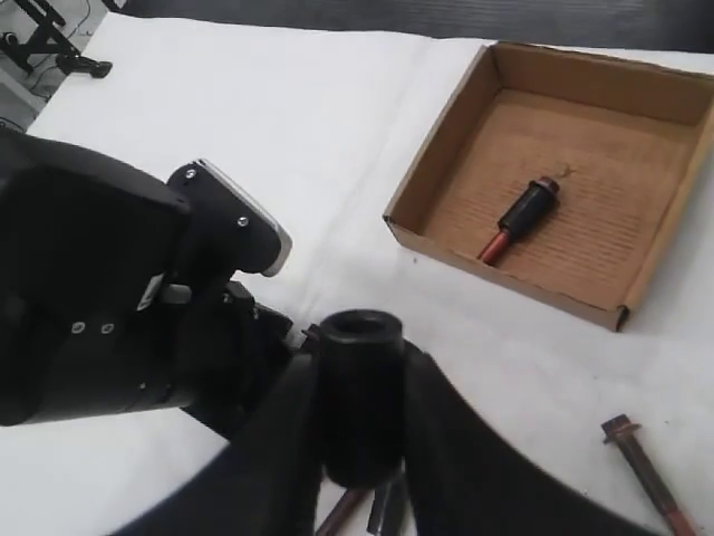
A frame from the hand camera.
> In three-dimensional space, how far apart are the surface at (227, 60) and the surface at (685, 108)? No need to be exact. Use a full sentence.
The distance from the surface at (227, 60) to the surface at (685, 108) is 39 cm.
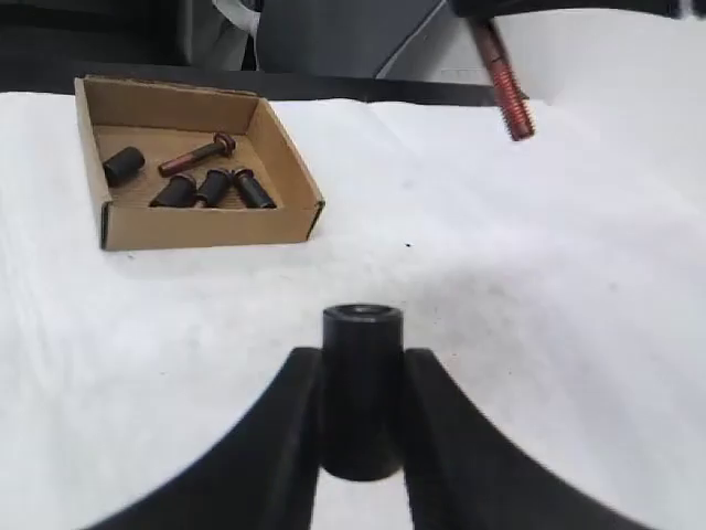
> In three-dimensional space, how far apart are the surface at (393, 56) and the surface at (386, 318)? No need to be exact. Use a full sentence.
The distance from the surface at (393, 56) to the surface at (386, 318) is 90 cm.
